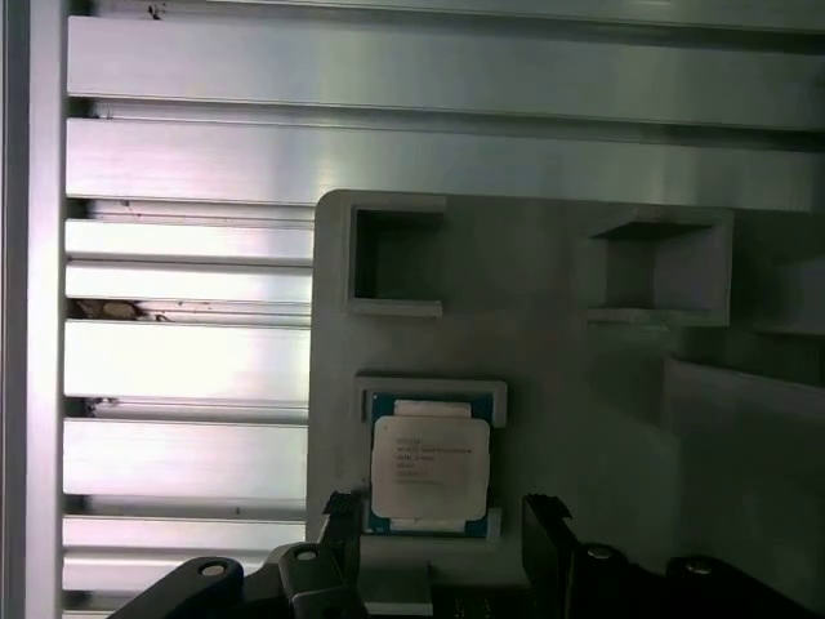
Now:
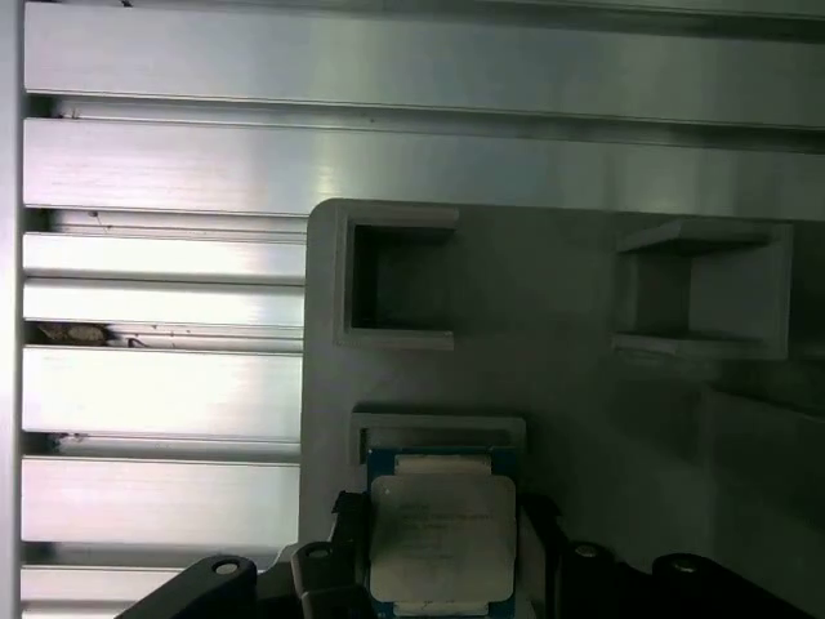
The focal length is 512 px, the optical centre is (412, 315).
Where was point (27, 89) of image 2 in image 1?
[69, 93]
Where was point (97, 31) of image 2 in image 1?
[130, 42]
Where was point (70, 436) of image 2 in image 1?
[104, 401]
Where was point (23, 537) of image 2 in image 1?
[65, 490]
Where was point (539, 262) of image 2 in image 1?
[520, 245]
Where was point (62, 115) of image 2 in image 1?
[99, 115]
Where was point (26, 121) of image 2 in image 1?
[68, 121]
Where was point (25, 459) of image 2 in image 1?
[66, 421]
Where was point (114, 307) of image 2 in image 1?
[143, 286]
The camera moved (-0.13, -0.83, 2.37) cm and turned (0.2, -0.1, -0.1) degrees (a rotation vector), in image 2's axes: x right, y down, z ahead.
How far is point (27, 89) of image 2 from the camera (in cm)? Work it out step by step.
In image 1: (69, 93)
Lens distortion: small
Corrected for the turn = (69, 93) rotated by (-0.2, 0.1, 0.1) degrees = (71, 95)
Shift in x = 71 − 27 = 44 px
Pixels from centre = 71 − 412 = -341 px
Depth = (focal length × move right − pixels from centre × move ahead) ÷ shift = (512 × (-0.13) − (-341) × 2.37) ÷ 44 = (-66.56 − (-808.17)) ÷ 44 = 741.61 ÷ 44 = 16.9 cm
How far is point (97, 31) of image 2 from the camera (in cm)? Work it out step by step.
In image 1: (130, 42)
Lens distortion: small
Corrected for the turn = (130, 42) rotated by (-0.2, 0.1, 0.1) degrees = (132, 44)
Shift in x = 132 − 97 = 35 px
Pixels from centre = 132 − 412 = -280 px
Depth = (focal length × move right − pixels from centre × move ahead) ÷ shift = (512 × (-0.13) − (-280) × 2.37) ÷ 35 = (-66.56 − (-663.6)) ÷ 35 = 597.04 ÷ 35 = 17.1 cm
